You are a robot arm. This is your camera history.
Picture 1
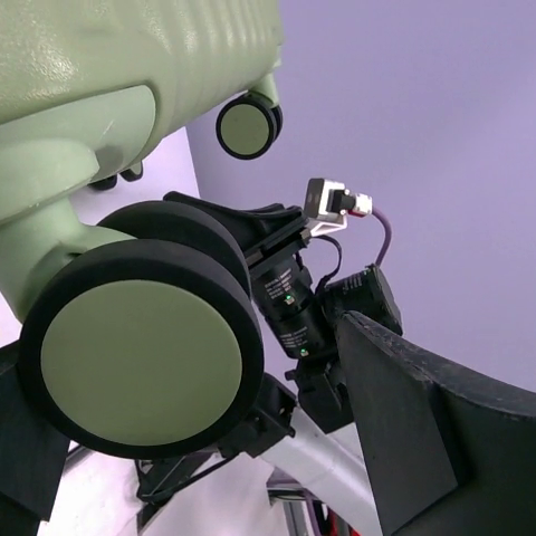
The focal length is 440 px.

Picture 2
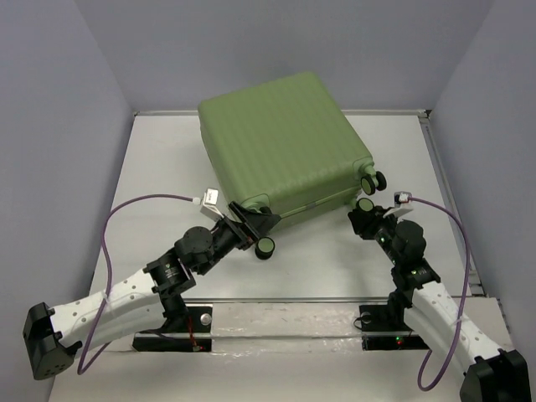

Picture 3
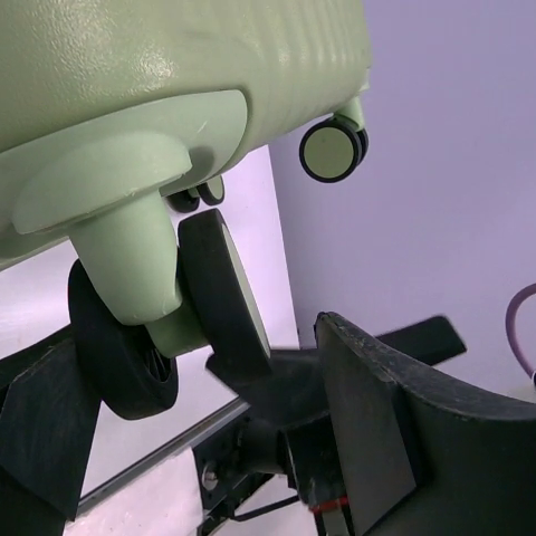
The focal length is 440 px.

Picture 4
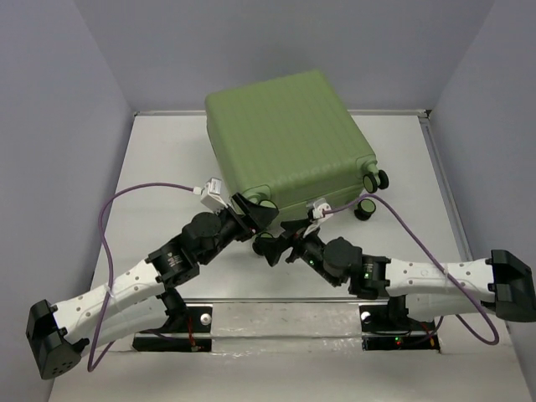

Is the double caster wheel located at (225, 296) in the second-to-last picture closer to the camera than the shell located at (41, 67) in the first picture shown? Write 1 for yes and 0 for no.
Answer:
0
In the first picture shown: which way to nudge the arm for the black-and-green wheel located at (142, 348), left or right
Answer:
left
